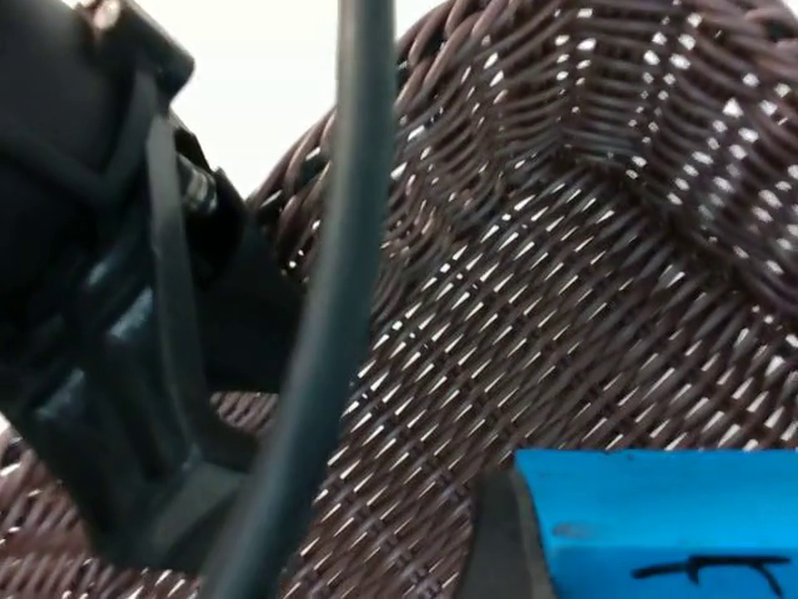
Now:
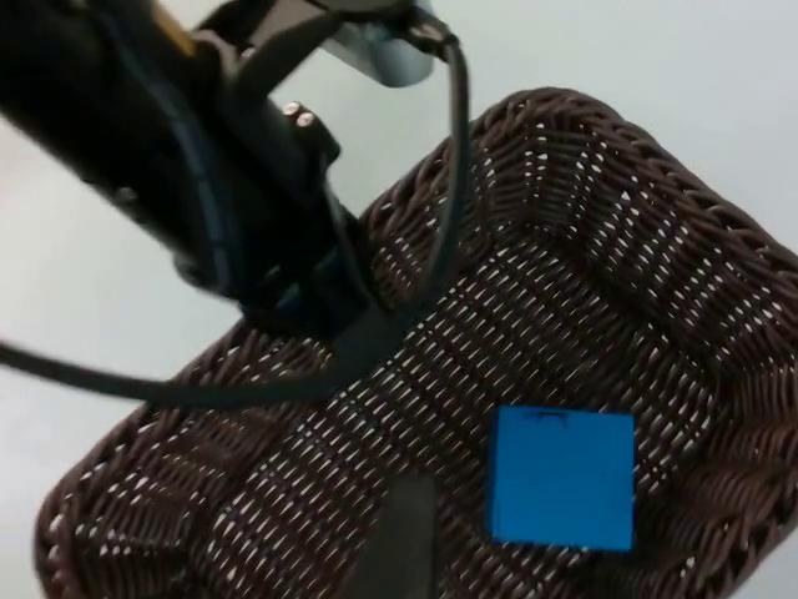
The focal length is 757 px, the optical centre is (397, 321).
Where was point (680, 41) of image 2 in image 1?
out of view
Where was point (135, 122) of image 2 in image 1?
out of view
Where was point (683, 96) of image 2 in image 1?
out of view
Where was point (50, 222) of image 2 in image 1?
out of view
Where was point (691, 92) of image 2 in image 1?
out of view
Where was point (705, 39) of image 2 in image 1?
out of view
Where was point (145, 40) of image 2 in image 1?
out of view
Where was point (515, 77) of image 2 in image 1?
out of view
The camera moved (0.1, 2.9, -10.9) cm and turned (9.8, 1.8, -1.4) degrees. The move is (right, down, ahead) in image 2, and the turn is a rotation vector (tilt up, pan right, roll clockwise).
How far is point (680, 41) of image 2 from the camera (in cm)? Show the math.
Match in image 1: out of view, so can't triangulate
Depth by eye ≈ 47.9 cm
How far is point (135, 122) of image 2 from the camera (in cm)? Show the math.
Match in image 1: out of view, so can't triangulate
Depth by eye ≈ 21.3 cm
